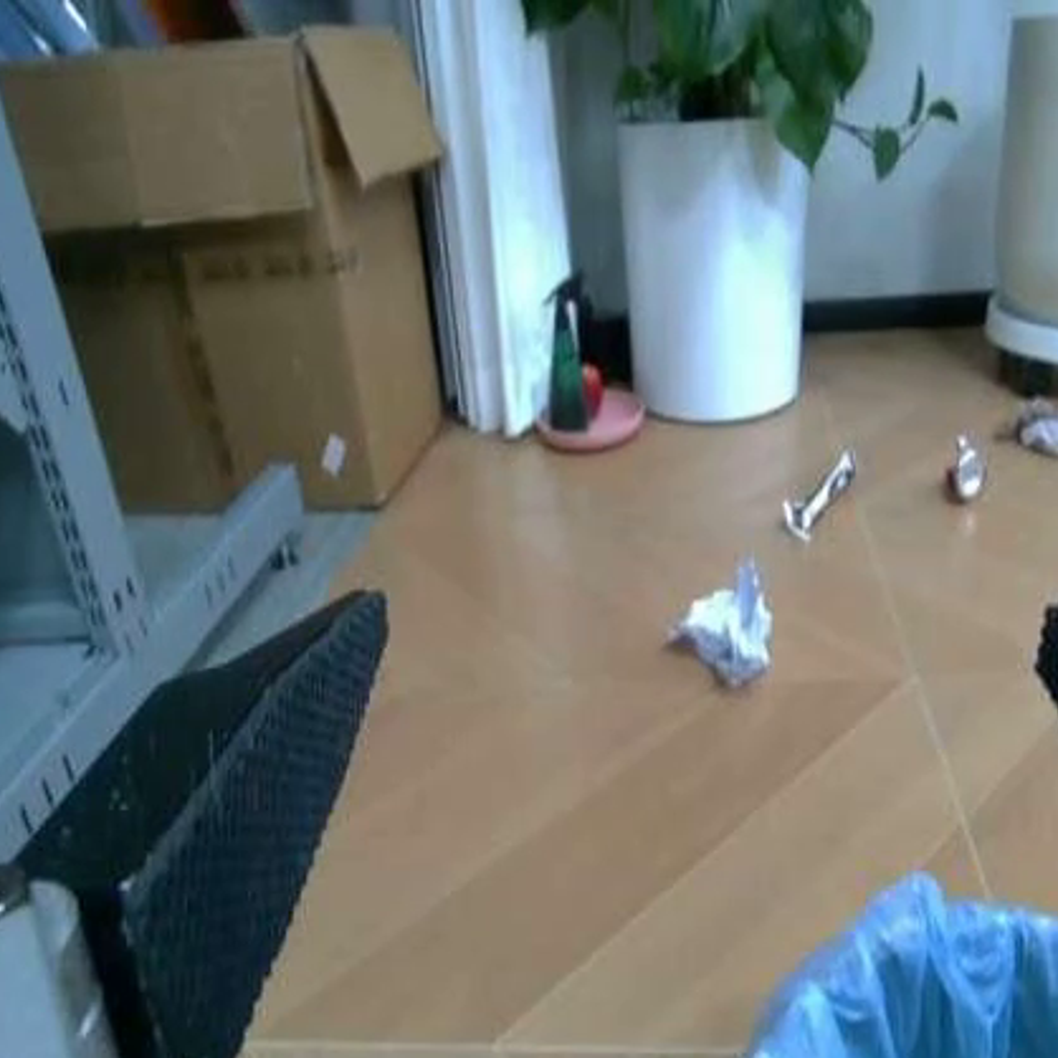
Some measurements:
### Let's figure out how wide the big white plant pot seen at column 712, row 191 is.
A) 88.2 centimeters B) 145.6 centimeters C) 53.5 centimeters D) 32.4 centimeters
D) 32.4 centimeters

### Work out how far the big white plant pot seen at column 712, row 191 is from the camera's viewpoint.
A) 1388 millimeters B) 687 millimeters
A) 1388 millimeters

